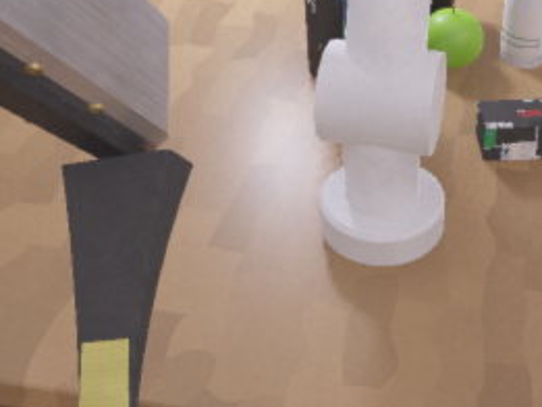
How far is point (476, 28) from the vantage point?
888mm

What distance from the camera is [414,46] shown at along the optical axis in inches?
24.35

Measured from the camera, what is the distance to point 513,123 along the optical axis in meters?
0.78

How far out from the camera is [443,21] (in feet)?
2.91

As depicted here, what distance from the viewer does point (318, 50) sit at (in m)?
0.90

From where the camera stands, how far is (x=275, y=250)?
739 mm

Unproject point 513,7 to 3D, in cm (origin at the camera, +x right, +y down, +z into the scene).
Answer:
(25.7, -20.6, 87.6)

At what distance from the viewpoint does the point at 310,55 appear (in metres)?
0.92

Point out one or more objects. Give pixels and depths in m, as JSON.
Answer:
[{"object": "bottle", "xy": [528, 13], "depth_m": 0.870}]

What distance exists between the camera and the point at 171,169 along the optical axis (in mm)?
304
